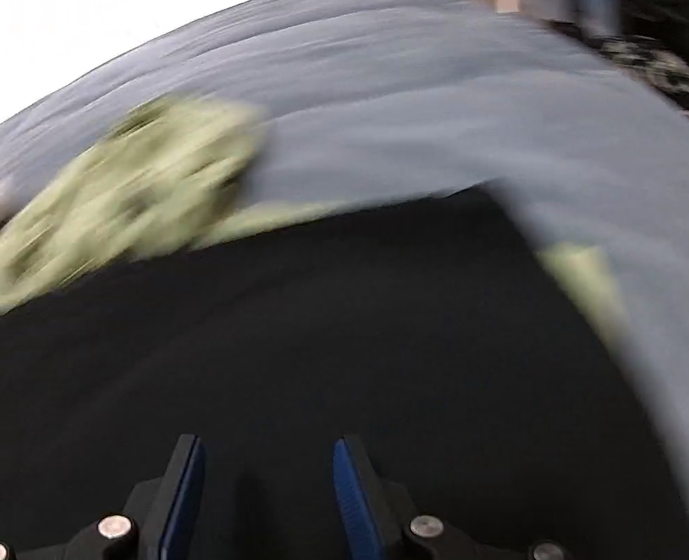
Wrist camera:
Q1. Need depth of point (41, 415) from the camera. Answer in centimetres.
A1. 16.9 centimetres.

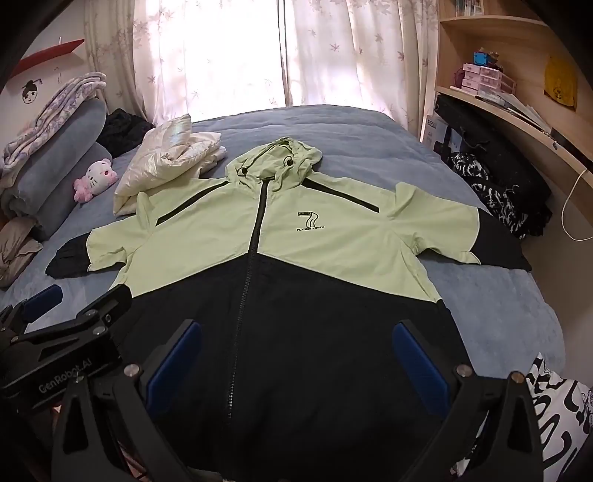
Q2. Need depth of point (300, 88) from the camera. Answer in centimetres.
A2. 108.3 centimetres.

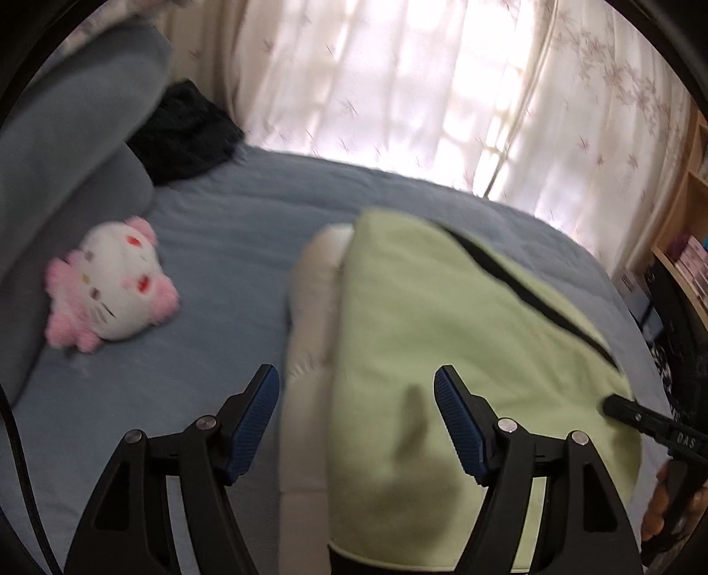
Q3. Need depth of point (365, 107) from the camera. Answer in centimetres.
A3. 73.8 centimetres.

